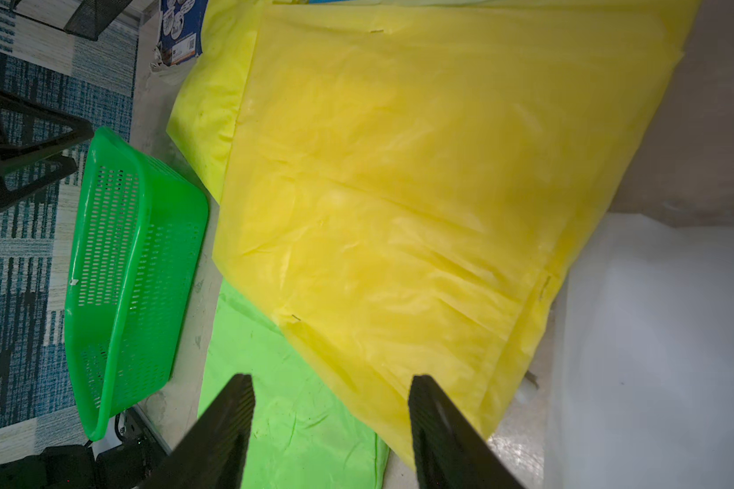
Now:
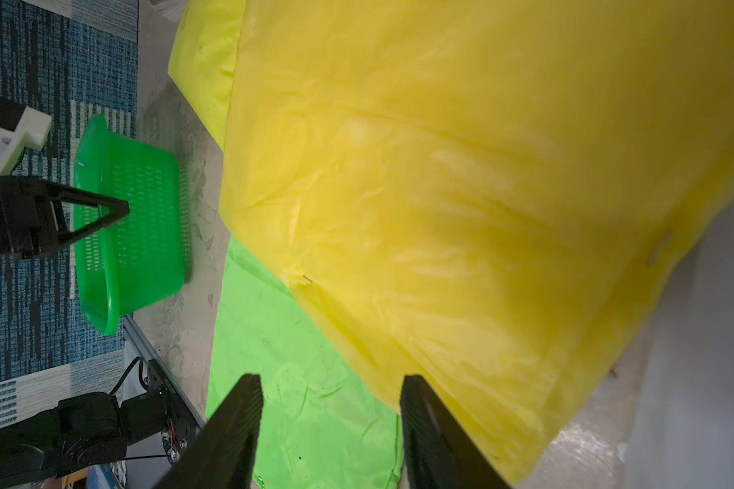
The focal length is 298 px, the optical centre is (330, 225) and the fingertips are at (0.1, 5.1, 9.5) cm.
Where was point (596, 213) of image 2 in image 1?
[503, 265]
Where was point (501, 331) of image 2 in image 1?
[448, 353]
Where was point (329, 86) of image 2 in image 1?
[314, 160]
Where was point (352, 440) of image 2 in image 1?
[337, 465]
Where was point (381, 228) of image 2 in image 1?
[357, 274]
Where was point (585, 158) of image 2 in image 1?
[493, 227]
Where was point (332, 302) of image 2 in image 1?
[318, 337]
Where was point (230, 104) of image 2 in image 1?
[227, 164]
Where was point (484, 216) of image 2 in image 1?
[432, 266]
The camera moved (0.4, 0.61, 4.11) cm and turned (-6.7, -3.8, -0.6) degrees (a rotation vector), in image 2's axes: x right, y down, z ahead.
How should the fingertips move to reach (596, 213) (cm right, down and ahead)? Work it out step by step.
Match in image 1: (503, 265)
Lens distortion: small
Corrected for the turn = (503, 265) rotated by (6.7, 3.8, 0.6) degrees = (528, 233)
Shift in x = 528 − 596 = -68 px
Pixels from centre = 528 − 330 = 198 px
Depth = (focal length × move right − pixels from centre × move ahead) / shift = (298 × 0.4 − 198 × 4.11) / (-68) = (119.2 − 813.78) / (-68) = -694.58 / (-68) = 10.2 cm
Right of the camera = (x − centre x) × depth / focal length = (596 − 330) × 10.2 / 298 = 9.1 cm
Down from the camera = (y − centre y) × depth / focal length = (213 − 225) × 10.2 / 298 = -0.4 cm
Offset = (right, down, depth) − fingertips = (9.1, -0.4, 10.2) − (0.1, 5.1, 9.5) = (9.0, -5.5, 0.7) cm
Would the fingertips close on that exact spot? no
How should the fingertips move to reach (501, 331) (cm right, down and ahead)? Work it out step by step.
Match in image 1: (448, 353)
Lens distortion: small
Corrected for the turn = (448, 353) rotated by (6.7, 3.8, 0.6) degrees = (465, 318)
Shift in x = 465 − 501 = -36 px
Pixels from centre = 465 − 330 = 135 px
Depth = (focal length × move right − pixels from centre × move ahead) / shift = (298 × 0.4 − 135 × 4.11) / (-36) = (119.2 − 554.85) / (-36) = -435.65 / (-36) = 12.1 cm
Right of the camera ≈ 6.9 cm
Down from the camera ≈ 4.0 cm
Offset = (right, down, depth) − fingertips = (6.9, 4.0, 12.1) − (0.1, 5.1, 9.5) = (6.8, -1.1, 2.6) cm
Would the fingertips close on that exact spot? no
